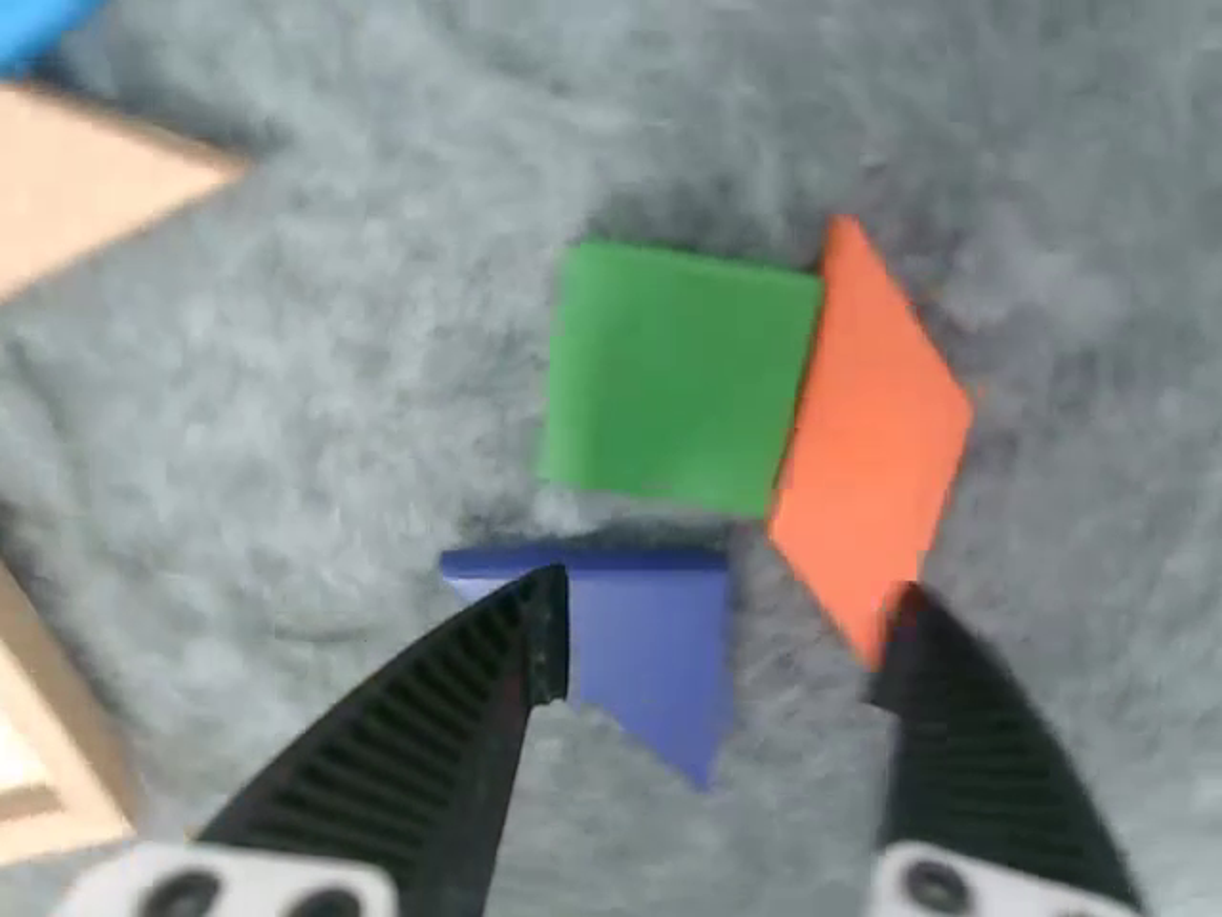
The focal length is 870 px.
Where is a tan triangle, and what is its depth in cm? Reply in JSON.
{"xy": [90, 176], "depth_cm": 12.0}
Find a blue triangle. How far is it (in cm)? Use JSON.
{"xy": [646, 610], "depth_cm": 14.6}
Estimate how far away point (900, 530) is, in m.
0.139
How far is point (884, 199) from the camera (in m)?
0.124
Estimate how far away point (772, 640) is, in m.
0.157
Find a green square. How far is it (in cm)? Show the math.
Location: (680, 348)
Endpoints: (553, 356), (794, 397)
Apparent span = √((794 − 553)² + (397 − 356)²) = 244 px
Real span ≈ 3.6 cm
Depth = focal length × real span ÷ apparent span = 870 × 3.6 ÷ 244 = 12.8 cm
